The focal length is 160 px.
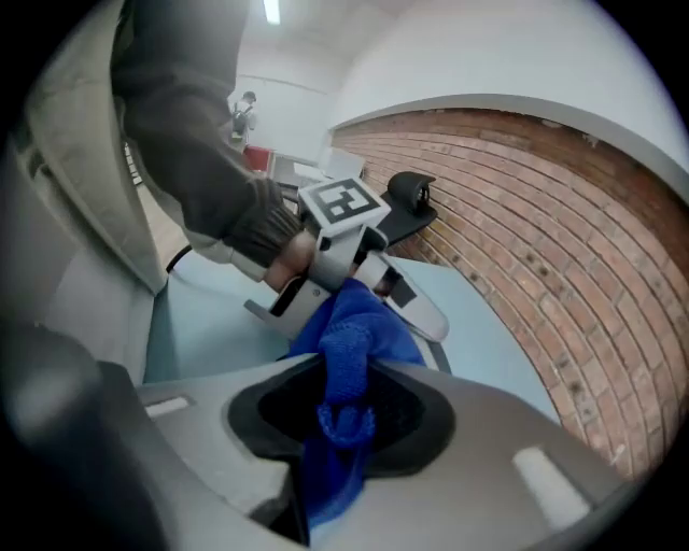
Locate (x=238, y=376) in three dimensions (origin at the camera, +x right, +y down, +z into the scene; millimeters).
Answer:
(-52, 50, 63)

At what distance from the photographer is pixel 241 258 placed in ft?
0.396

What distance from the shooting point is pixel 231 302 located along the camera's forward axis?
189 millimetres

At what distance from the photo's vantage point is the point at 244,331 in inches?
6.72

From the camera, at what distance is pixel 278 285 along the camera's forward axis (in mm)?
133

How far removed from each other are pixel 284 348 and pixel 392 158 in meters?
1.289

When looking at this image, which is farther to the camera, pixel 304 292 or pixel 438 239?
pixel 438 239

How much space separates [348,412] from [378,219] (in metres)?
0.143

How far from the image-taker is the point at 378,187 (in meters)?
1.132

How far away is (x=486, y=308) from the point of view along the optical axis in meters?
0.432

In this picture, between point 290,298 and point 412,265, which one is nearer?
point 290,298

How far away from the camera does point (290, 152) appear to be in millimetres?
2410

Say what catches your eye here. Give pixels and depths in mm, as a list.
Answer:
- marker cube (341, 203): 132 mm

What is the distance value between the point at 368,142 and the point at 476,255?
1.477 meters

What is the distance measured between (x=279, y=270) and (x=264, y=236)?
30 mm

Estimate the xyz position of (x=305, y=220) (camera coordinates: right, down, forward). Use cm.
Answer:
(-3.6, -4.9, 14.1)

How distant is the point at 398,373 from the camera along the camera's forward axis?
0.243 feet

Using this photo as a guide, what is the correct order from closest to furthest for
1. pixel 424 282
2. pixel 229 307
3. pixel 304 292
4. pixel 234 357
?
pixel 304 292 < pixel 234 357 < pixel 229 307 < pixel 424 282
